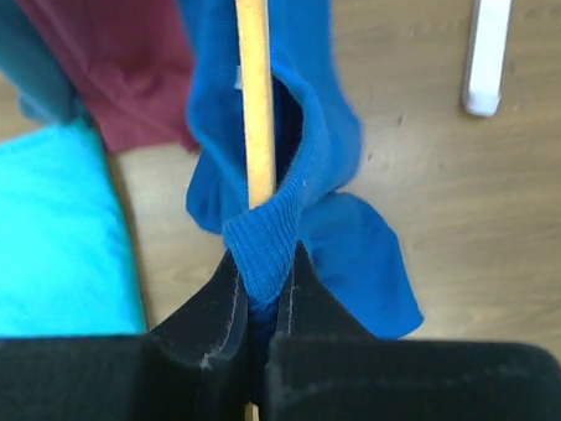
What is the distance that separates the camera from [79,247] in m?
0.468

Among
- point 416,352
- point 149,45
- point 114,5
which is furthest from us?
point 149,45

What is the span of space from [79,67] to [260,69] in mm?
358

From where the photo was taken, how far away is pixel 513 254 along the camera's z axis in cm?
47.7

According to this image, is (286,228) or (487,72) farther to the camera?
(487,72)

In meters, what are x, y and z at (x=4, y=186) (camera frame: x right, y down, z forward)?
(-0.266, -0.023, 0.470)

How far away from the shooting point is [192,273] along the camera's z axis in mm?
491

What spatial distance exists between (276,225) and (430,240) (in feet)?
1.311

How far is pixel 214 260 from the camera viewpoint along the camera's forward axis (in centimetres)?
49.0

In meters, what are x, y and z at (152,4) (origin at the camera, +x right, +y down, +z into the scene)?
(-0.113, -0.182, 0.422)

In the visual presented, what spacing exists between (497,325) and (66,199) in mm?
436

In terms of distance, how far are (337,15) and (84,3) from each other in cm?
24.9

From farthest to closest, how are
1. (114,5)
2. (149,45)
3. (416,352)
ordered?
(149,45), (114,5), (416,352)

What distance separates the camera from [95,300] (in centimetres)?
46.5

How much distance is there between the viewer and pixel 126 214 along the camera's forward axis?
19.45 inches

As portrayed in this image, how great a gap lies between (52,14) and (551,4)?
465 millimetres

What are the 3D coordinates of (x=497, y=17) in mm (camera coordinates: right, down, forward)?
(212, -188, 459)

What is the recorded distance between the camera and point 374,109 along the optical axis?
1.588 feet

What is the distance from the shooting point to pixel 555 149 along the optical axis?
0.476 m

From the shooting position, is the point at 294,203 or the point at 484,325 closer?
the point at 294,203

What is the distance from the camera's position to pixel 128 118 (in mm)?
476

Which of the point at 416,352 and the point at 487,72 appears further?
the point at 487,72

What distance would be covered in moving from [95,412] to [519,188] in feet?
1.679
